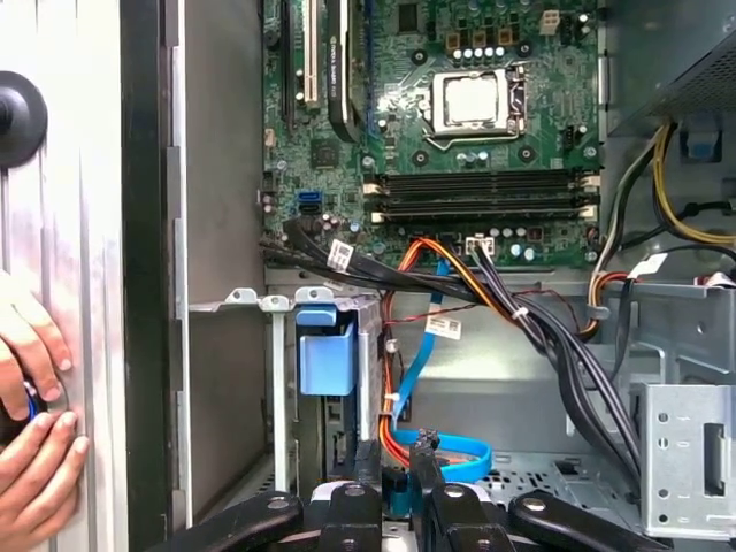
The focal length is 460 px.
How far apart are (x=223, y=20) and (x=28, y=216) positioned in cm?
26.2

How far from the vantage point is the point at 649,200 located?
0.317 meters

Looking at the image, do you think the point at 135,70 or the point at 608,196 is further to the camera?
the point at 608,196

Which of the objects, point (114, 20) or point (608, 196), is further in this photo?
point (114, 20)

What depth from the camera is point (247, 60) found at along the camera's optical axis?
0.329m

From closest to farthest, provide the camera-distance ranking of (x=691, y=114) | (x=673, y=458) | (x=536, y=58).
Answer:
1. (x=673, y=458)
2. (x=691, y=114)
3. (x=536, y=58)

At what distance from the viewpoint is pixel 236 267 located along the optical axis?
0.304 meters

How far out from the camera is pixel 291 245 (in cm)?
34.0

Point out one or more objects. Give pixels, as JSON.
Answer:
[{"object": "blue data cable", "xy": [443, 458]}]

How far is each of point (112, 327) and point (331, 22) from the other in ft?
0.991

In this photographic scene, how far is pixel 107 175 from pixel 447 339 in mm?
319

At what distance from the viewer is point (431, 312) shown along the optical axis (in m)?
0.287

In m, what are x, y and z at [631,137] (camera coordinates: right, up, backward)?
(0.189, 0.103, -0.321)

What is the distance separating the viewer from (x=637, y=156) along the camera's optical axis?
1.046 feet

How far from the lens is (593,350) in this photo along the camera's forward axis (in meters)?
0.276

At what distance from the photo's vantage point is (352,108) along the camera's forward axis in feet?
0.936

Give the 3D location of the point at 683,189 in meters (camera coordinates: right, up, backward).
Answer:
(0.223, 0.065, -0.316)

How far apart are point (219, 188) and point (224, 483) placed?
0.180m
